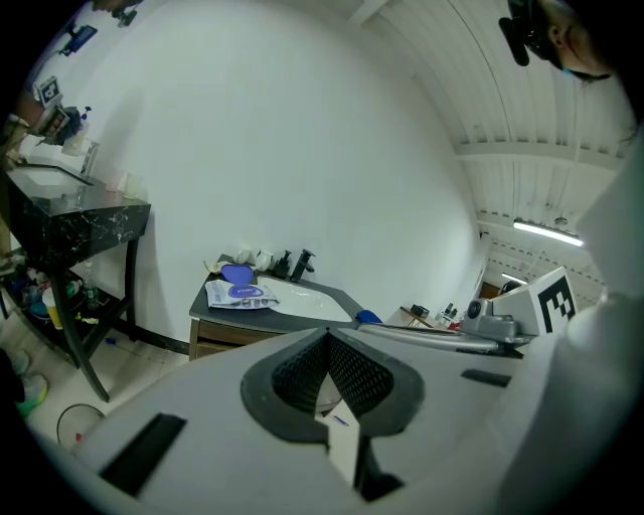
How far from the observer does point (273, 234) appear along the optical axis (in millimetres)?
747

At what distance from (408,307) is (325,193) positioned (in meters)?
1.628

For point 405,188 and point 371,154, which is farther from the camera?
point 405,188

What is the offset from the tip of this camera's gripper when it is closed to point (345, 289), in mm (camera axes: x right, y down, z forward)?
(150, 190, 967)

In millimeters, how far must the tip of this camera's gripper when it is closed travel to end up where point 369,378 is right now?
54

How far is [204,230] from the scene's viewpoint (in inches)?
23.35

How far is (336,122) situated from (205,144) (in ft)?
2.269

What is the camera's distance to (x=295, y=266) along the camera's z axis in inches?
33.41

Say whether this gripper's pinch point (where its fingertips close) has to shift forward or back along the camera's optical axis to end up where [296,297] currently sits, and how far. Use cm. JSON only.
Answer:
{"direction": "forward", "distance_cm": 56.2}

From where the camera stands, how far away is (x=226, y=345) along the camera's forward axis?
0.337 metres

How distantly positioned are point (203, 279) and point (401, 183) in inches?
57.06

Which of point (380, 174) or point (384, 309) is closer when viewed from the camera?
point (380, 174)

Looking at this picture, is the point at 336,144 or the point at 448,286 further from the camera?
the point at 448,286

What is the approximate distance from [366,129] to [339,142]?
0.825 feet

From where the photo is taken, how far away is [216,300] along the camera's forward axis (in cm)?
33.0

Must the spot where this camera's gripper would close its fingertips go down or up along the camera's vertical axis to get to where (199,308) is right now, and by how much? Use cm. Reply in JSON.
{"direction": "down", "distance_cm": 7.4}

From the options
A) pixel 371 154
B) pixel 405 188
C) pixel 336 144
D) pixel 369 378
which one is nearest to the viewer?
pixel 369 378

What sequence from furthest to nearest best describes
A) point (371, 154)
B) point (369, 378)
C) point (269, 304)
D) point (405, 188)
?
1. point (405, 188)
2. point (371, 154)
3. point (269, 304)
4. point (369, 378)

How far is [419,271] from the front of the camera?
59.38 inches

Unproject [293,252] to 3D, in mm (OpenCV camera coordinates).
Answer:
(-167, -15, 823)

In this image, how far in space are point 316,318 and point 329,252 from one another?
44.8 cm

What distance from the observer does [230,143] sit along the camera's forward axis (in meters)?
0.530

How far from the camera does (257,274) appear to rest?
655mm

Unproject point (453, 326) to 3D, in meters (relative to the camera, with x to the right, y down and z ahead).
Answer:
(1.409, 0.772, 1.269)

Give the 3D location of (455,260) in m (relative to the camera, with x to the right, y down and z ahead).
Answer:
(2.152, 0.071, 2.033)

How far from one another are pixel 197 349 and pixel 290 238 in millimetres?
622

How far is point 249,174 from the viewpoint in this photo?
2.009ft
